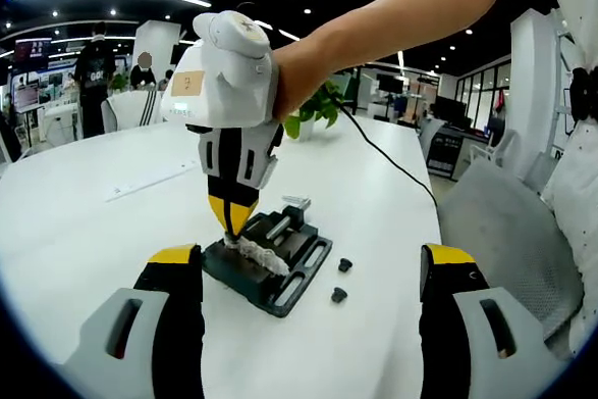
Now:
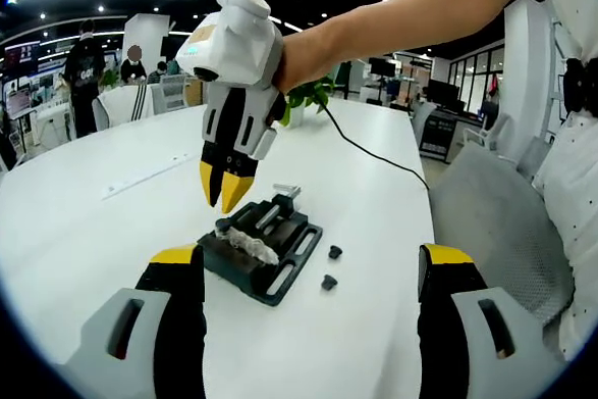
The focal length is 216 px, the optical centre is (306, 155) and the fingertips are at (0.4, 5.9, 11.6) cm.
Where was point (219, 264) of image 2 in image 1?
[226, 273]
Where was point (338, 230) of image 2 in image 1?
[348, 243]
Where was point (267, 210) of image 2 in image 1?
[277, 222]
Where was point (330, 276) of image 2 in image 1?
[340, 288]
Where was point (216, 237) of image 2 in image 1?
[225, 245]
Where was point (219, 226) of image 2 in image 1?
[229, 234]
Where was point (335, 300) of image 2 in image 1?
[344, 311]
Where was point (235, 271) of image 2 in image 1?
[244, 281]
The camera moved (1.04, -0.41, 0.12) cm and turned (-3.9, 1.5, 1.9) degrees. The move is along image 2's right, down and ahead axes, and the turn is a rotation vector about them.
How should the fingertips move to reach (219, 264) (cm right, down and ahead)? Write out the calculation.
In image 1: (226, 273)
Lens distortion: too large to triangulate
Depth ≈ 20.9 cm
Right of the camera ≈ -9.9 cm
Down from the camera ≈ 12.4 cm
Offset = (right, down, depth) - fingertips = (-9.9, 12.4, 20.9) - (0.4, 5.9, 11.6) = (-10.3, 6.5, 9.3) cm
Is that point where the fingertips would close? no
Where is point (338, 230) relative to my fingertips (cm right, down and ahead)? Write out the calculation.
In image 1: (348, 243)
Lens distortion: small
Corrected for the turn = (348, 243) rotated by (3.9, -1.5, -1.9) degrees = (344, 225)
Parallax in x = 344 - 338 = 6 px, too small to triangulate
Depth ≈ 33.6 cm
Right of the camera ≈ 5.3 cm
Down from the camera ≈ 12.1 cm
Offset = (right, down, depth) - fingertips = (5.3, 12.1, 33.6) - (0.4, 5.9, 11.6) = (4.9, 6.2, 22.0) cm
Is that point where the fingertips would close? no
